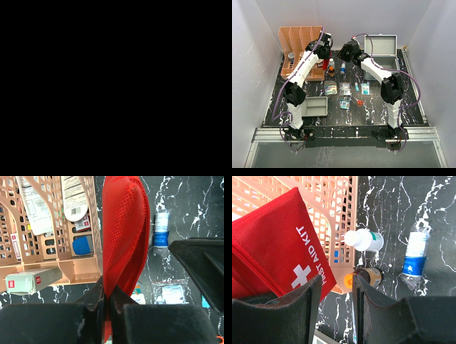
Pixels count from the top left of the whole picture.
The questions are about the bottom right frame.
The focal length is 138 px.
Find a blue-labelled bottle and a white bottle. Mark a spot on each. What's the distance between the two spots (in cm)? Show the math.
Blue-labelled bottle: at (415, 258), depth ~ 24.8 cm
White bottle: at (364, 240), depth ~ 26.3 cm
Difference across the image ~ 9.6 cm
Depth difference = 26.3 - 24.8 = 1.5 cm
Total distance = sqrt(difference across the image**2 + depth difference**2) = sqrt(9.6**2 + 1.5**2) = 9.7 cm
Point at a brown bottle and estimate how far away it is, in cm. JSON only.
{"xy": [370, 276], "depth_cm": 27.6}
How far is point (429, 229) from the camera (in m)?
0.256
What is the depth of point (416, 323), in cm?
3.1
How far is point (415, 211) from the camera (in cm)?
27.2
